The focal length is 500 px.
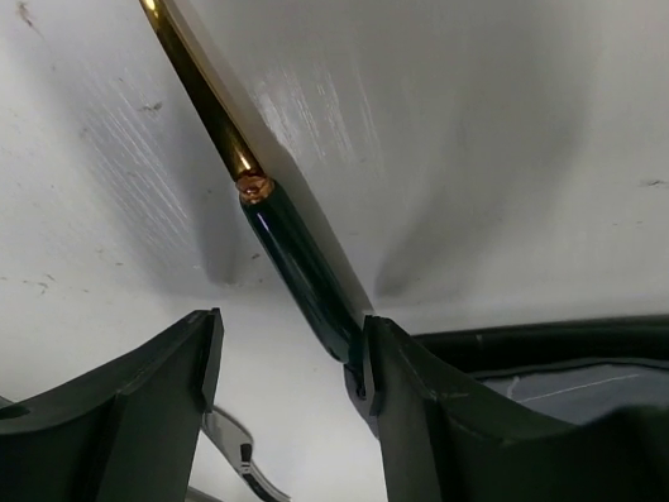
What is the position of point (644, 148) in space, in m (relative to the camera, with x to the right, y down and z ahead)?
(0.064, -0.021, 0.107)

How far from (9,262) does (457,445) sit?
0.14 metres

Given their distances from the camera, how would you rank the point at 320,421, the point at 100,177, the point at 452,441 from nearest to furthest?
the point at 452,441, the point at 100,177, the point at 320,421

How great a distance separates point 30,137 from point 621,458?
12.0cm

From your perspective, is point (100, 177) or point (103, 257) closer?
point (100, 177)

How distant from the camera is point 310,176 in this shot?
0.12 meters

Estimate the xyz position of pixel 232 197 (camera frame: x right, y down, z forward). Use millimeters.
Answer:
(-25, -13, 121)

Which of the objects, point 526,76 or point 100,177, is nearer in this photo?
point 526,76

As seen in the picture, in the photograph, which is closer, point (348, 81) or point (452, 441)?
point (452, 441)

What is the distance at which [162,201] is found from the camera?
122 mm

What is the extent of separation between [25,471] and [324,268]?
90 mm

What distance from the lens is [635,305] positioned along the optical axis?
0.15 meters

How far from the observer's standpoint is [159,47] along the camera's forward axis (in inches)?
3.55

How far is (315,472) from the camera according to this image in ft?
1.06

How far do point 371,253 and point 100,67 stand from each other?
7.8 cm

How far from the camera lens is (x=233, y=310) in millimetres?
163

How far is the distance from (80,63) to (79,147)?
2.2 centimetres

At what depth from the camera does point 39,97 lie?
0.324 ft

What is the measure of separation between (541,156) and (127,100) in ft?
0.29

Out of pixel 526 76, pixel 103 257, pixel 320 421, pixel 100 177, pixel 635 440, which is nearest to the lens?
pixel 635 440

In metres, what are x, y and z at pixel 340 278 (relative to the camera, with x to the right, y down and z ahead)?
(0.002, 0.008, 0.146)

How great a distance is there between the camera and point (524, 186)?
0.12m

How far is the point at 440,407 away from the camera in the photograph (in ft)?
0.26
